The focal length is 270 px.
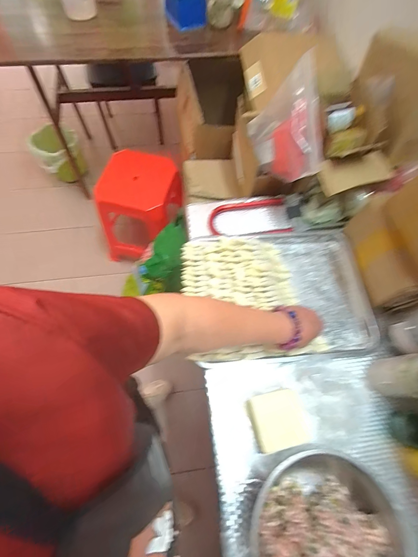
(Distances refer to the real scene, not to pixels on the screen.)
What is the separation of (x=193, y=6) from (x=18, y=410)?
4.801ft

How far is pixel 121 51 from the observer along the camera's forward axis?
1027mm

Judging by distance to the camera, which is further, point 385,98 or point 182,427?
point 182,427

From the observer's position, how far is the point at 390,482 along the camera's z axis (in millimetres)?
505

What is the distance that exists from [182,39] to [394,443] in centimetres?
145.1

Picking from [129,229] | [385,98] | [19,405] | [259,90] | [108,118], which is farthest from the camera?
[108,118]

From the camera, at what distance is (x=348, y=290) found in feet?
2.106

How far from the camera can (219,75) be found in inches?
43.04

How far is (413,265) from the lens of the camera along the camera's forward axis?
495 millimetres

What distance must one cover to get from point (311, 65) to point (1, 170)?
198.9cm

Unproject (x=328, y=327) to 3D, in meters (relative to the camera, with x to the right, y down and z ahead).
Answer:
(0.267, 0.110, 0.606)

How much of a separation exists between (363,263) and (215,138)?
23.92 inches

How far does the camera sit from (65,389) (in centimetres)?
18.2

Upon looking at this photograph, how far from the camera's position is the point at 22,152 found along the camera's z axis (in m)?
1.645

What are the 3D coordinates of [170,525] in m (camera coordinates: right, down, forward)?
(-0.038, 0.243, 0.267)

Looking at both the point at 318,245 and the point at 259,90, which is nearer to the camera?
the point at 318,245

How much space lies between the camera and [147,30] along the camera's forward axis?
1.101 m

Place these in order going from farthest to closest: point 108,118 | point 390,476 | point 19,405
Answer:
1. point 108,118
2. point 390,476
3. point 19,405

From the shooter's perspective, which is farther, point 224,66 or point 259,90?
point 224,66

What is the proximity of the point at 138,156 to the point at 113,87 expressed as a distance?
0.565m

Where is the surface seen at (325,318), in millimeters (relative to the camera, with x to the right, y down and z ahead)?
(261, 91, 613)

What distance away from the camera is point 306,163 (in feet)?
1.881

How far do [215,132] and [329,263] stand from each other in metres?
0.556
